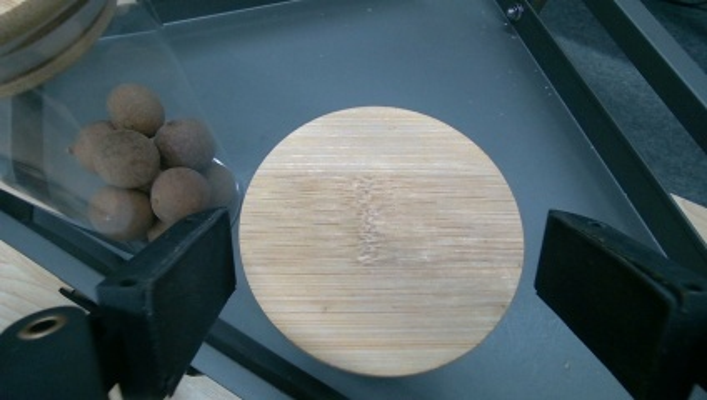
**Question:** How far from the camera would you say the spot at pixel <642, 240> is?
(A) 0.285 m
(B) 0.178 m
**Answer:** B

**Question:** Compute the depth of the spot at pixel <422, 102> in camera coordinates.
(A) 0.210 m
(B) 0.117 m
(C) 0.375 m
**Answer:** A

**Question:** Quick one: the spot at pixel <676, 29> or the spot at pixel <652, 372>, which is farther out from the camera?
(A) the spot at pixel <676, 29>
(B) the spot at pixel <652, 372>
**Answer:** A

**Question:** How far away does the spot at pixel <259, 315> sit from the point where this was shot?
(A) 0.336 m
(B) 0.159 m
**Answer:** B

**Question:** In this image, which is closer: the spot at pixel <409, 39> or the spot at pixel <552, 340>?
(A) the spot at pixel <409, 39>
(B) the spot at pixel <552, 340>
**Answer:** B

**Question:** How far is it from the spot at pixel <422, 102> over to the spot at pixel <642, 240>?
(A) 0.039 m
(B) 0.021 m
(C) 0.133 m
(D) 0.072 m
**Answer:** C

